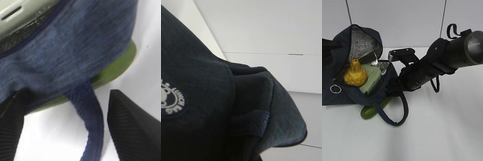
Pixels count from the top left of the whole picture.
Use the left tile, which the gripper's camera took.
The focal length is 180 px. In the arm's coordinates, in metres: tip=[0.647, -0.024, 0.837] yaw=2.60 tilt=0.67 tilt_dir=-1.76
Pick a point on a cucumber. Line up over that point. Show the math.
Cucumber: at (117, 68)
Going straight down, the gripper lands at: (72, 102)
Error right in the image ≈ 0.035 m
Error up in the image ≈ 0.027 m
Image right, in the arm's axes = (cos(yaw), sin(yaw)) = (cos(2.60), sin(2.60)) = (-0.857, 0.516)
Image up, in the arm's axes = (-sin(yaw), cos(yaw)) = (-0.516, -0.857)
Move = error right × image right + error up × image up = 0.035 × (-0.857, 0.516) + 0.027 × (-0.516, -0.857) = (-0.044, -0.005) m
New position = tip + move = (0.647, -0.024) + (-0.044, -0.005) = (0.603, -0.029) m
Distance to move = √((-0.044)² + (-0.005)²) = 0.044 m
Lined up before moving (within 0.02 m)? 0.044 ≥ 0.02, so no
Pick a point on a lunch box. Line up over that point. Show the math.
Lunch box: at (6, 10)
Going straight down, the gripper lands at: (72, 102)
Error right in the image ≈ -0.045 m
Error up in the image ≈ 0.069 m
Image right, in the arm's axes = (cos(yaw), sin(yaw)) = (cos(2.60), sin(2.60)) = (-0.857, 0.516)
Image up, in the arm's axes = (-sin(yaw), cos(yaw)) = (-0.516, -0.857)
Move = error right × image right + error up × image up = -0.045 × (-0.857, 0.516) + 0.069 × (-0.516, -0.857) = (0.003, -0.082) m
New position = tip + move = (0.647, -0.024) + (0.003, -0.082) = (0.650, -0.106) m
Distance to move = √(0.003² + (-0.082)²) = 0.082 m
Lined up before moving (within 0.02 m)? 0.082 ≥ 0.02, so no
